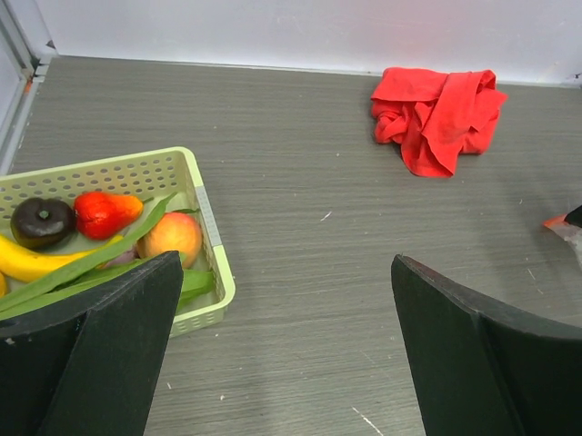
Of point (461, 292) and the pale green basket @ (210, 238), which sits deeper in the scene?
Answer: the pale green basket @ (210, 238)
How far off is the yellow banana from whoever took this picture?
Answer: 38 cm
